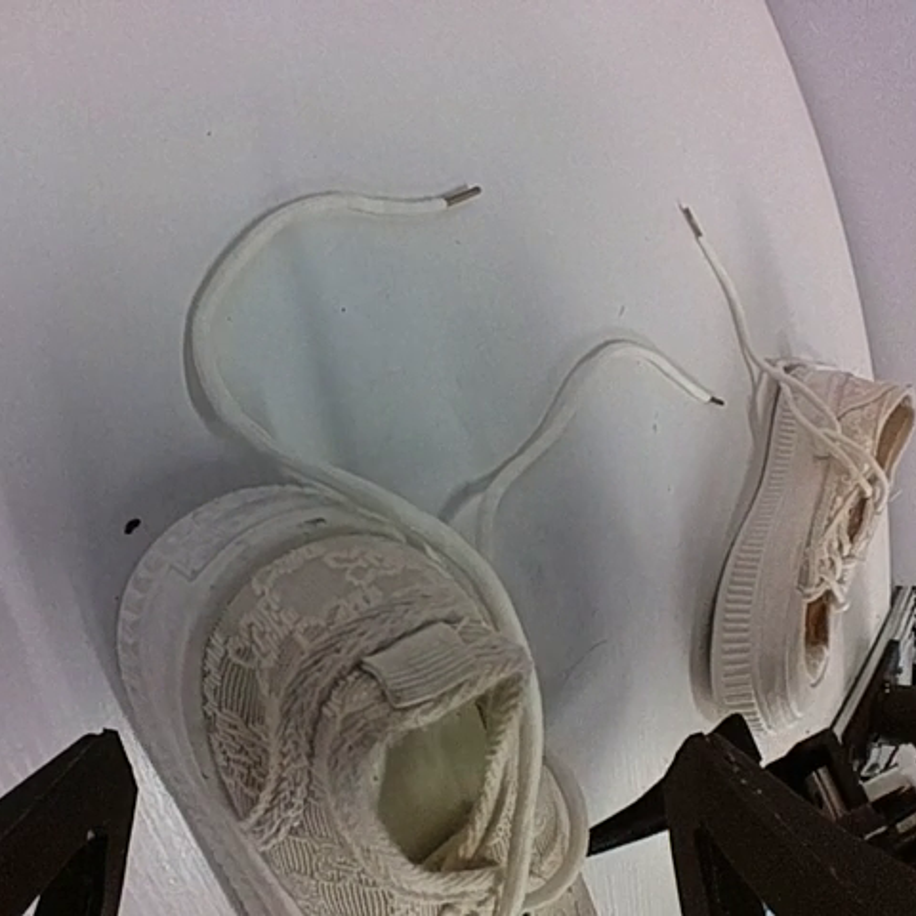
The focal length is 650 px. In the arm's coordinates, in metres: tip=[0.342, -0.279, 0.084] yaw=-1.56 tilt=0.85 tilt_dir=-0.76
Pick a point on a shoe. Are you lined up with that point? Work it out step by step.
Shoe: at (329, 691)
Going straight down, the gripper lands at: (391, 767)
Offset right in the picture ~ -0.009 m
Offset up in the picture ~ 0.013 m
Picture right, in the arm's axes = (cos(yaw), sin(yaw)) = (cos(-1.56), sin(-1.56)) = (0.011, -1.000)
Picture up, in the arm's axes = (-sin(yaw), cos(yaw)) = (1.000, 0.011)
Move = offset right * picture right + offset up * picture up = -0.009 * (0.011, -1.000) + 0.013 * (1.000, 0.011) = (0.013, 0.009) m
Target = tip + move = (0.342, -0.279) + (0.013, 0.009) = (0.355, -0.270) m
Length of the move = sqrt(0.013**2 + 0.009**2) = 0.016 m
Lined up (within 0.02 m)? 0.016 < 0.02, so yes
